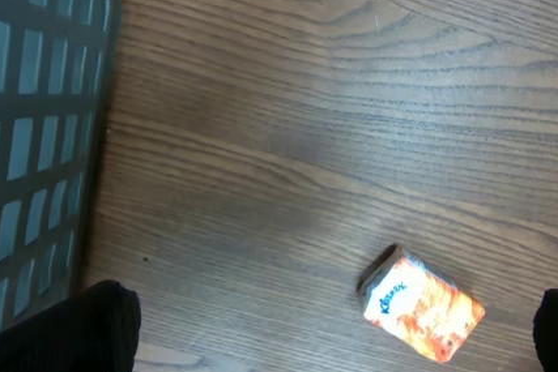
> Please check if the orange box at column 416, row 306's width goes beyond 10 cm. (Y/N)
N.
> What is the depth value of the orange box at column 416, row 306?
Estimated at 29.4 cm.
> I'd like the real length of the orange box at column 416, row 306, please.
Estimated 8.1 cm.
